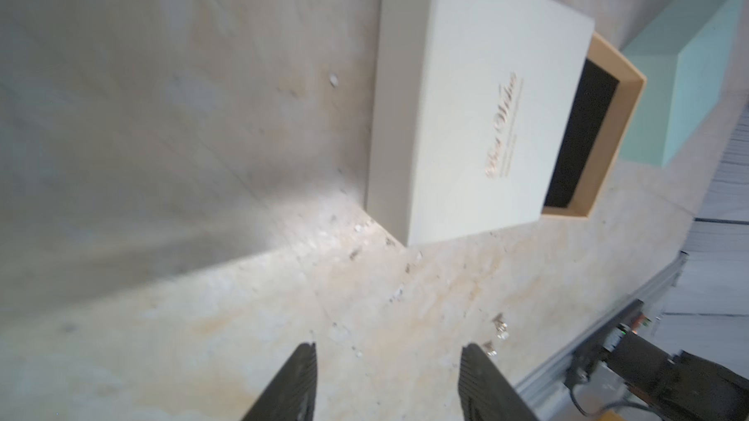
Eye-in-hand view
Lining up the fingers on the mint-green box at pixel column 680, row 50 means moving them 0.190 m to the right and 0.085 m up.
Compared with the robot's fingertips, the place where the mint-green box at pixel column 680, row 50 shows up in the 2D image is higher.
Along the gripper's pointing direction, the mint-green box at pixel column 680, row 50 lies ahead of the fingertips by 0.135 m.
